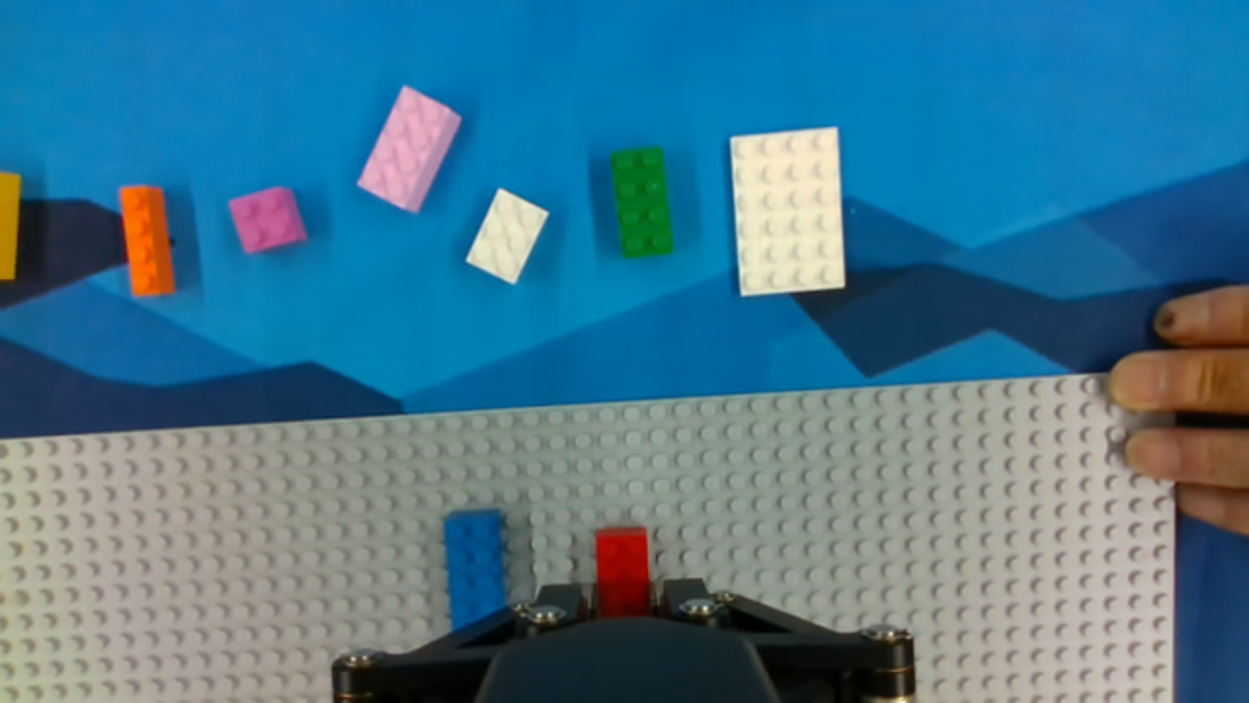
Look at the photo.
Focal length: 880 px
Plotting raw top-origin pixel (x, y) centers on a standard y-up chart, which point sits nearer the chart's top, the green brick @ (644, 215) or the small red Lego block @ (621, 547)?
the small red Lego block

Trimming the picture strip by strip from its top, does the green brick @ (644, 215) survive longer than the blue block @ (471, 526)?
no

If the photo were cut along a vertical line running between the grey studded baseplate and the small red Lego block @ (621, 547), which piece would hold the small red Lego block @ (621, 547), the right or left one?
left

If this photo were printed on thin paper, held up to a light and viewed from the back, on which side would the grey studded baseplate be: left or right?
left

